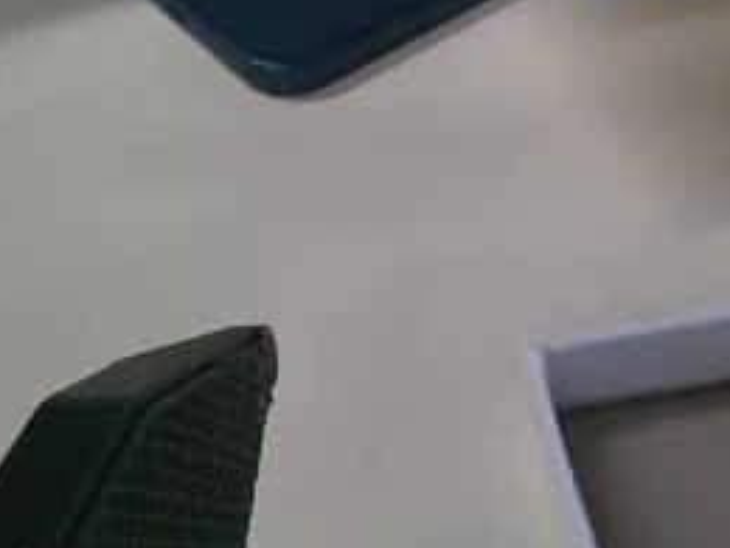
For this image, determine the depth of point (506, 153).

0.226 m.

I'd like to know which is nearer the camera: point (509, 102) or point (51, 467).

Point (51, 467).

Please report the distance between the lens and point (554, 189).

0.218 m.

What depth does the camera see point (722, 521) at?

0.165 m.

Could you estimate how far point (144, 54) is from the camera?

0.262 m.

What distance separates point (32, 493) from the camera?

0.071 m.

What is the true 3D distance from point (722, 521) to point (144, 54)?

0.166 m.

